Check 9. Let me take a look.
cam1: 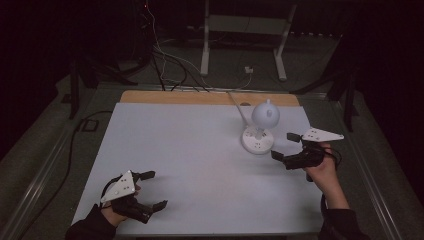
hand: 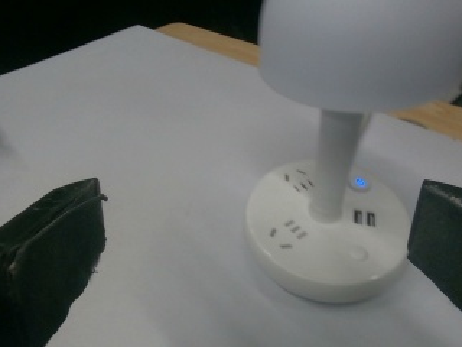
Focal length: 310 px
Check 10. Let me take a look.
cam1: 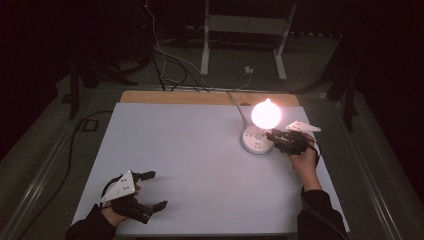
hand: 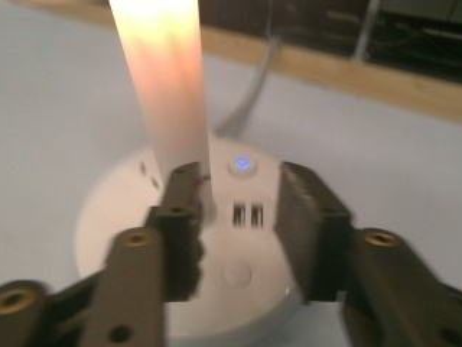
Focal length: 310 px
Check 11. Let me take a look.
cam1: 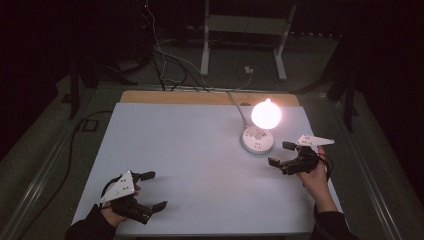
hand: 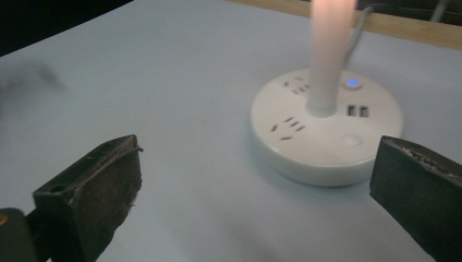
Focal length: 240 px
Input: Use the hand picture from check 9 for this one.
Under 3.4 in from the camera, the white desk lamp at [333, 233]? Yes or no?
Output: No.
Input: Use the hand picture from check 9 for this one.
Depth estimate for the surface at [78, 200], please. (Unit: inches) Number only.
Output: 3.0
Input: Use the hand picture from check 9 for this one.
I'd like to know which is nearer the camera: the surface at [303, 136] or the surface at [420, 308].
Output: surface at [420, 308]
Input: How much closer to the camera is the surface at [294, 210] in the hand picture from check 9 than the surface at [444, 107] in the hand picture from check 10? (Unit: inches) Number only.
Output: 1.7
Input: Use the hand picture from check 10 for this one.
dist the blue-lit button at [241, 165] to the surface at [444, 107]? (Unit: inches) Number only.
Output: 8.3
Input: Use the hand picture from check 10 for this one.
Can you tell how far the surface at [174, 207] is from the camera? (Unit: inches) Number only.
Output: 3.0
